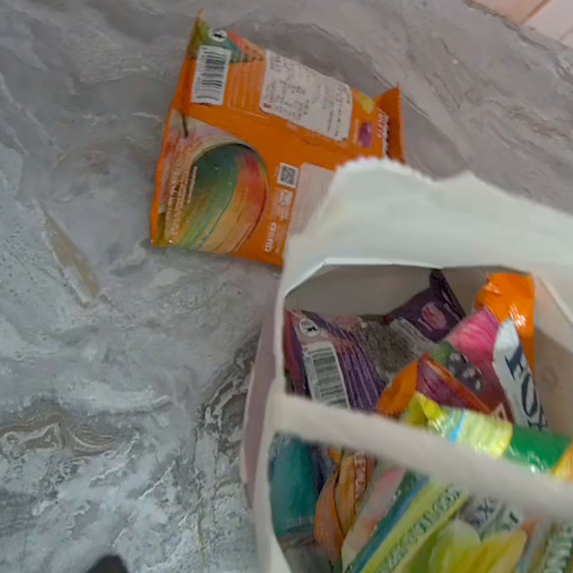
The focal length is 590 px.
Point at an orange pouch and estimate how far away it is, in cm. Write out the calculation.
Pixel: (264, 124)
Edges: (249, 258), (305, 67)
Apparent size = sqrt((305 - 249)**2 + (258 - 67)**2) = 199 px
Real size ~ 11.4 cm
Distance from the camera = focal length * real size / apparent size = 590 * 11.4 / 199 = 33.8 cm
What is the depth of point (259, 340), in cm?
33.9
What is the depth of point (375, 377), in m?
0.293
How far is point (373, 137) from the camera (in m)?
0.374
